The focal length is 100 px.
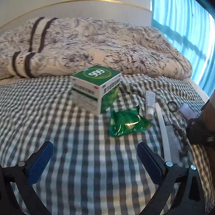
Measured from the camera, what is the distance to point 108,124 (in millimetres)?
203

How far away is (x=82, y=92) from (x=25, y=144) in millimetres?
159

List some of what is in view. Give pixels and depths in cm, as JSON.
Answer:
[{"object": "checked sheet", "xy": [65, 132], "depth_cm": 17.7}]

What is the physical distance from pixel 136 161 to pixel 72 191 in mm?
112

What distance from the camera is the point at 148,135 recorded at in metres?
0.192

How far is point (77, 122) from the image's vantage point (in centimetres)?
19.9

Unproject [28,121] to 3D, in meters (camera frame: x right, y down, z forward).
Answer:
(-0.182, 0.030, 0.182)

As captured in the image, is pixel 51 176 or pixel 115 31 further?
pixel 115 31

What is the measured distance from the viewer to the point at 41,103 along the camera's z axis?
23.0 centimetres

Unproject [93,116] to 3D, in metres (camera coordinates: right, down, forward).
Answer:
(-0.031, 0.019, 0.217)

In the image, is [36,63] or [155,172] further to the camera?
[36,63]

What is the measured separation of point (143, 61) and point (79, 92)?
0.988ft

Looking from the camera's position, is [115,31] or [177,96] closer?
[177,96]

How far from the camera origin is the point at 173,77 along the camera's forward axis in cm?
40.5

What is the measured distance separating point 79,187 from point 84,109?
0.541 feet

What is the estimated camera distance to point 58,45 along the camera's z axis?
0.433m

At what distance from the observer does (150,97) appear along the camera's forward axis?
0.279m

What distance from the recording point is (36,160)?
0.060m
